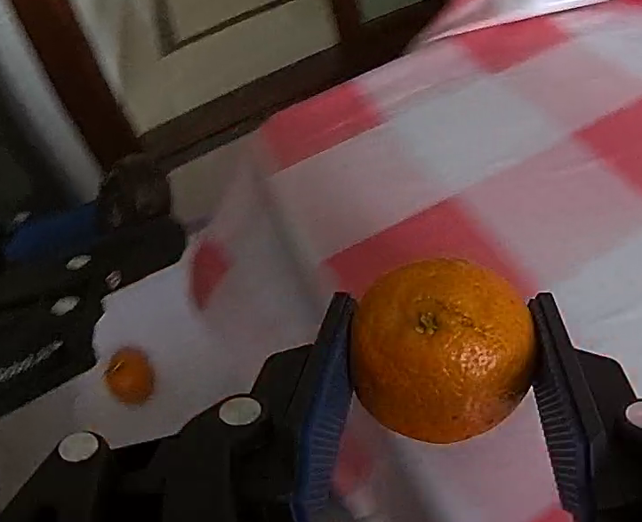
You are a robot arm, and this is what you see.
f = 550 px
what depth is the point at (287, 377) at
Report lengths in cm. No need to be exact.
about 10 cm
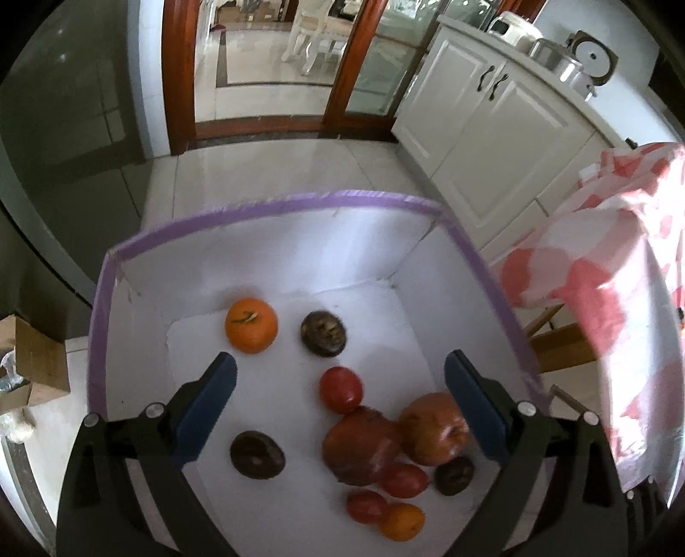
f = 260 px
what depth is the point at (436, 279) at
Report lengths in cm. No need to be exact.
about 22 cm
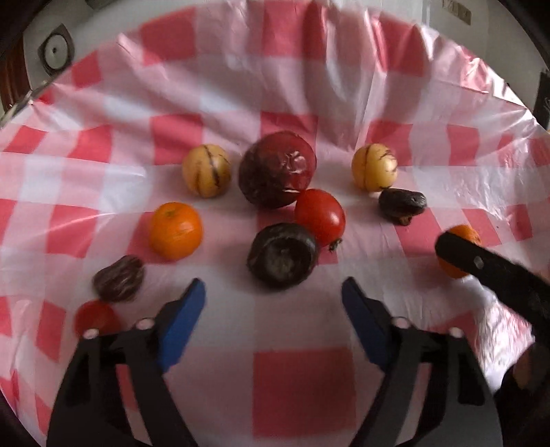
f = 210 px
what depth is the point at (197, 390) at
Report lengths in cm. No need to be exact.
about 9 cm
